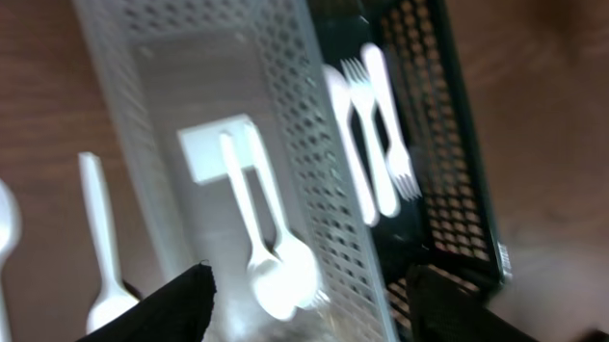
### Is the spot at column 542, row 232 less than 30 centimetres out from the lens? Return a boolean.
false

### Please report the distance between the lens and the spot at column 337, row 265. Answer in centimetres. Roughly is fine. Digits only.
27

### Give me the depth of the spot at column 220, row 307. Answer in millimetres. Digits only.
265

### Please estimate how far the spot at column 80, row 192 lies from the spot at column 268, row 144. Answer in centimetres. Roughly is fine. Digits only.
15

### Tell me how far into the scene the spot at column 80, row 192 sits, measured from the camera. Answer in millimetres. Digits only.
235

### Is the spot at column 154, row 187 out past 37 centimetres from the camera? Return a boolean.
false

